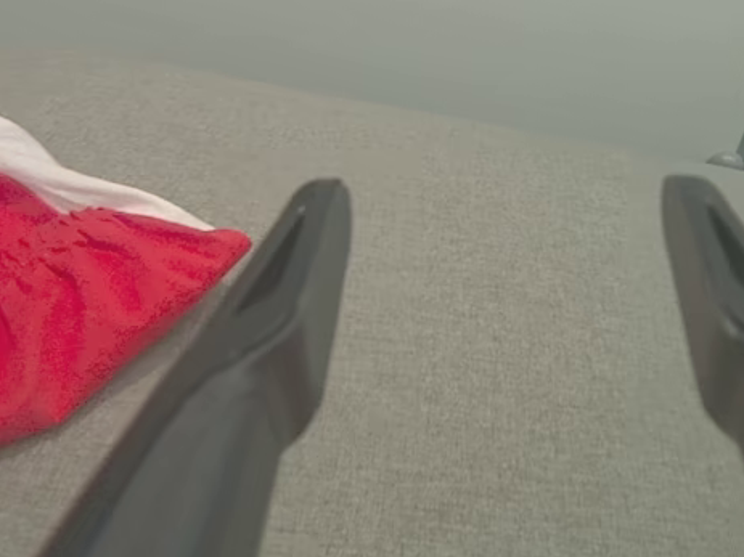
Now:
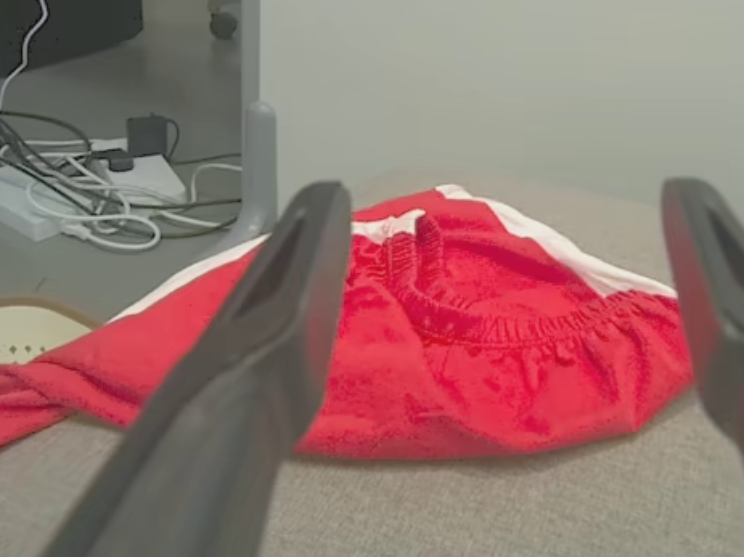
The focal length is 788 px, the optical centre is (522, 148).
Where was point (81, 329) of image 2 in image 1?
out of view
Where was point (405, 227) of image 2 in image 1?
out of view
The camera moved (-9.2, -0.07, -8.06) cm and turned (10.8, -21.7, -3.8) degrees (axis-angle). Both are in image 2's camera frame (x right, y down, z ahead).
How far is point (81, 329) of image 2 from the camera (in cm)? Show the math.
Match in image 1: out of view, so can't triangulate
Depth by eye ≈ 70.3 cm
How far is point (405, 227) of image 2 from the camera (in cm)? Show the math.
Match in image 1: out of view, so can't triangulate
Depth by eye ≈ 41.0 cm
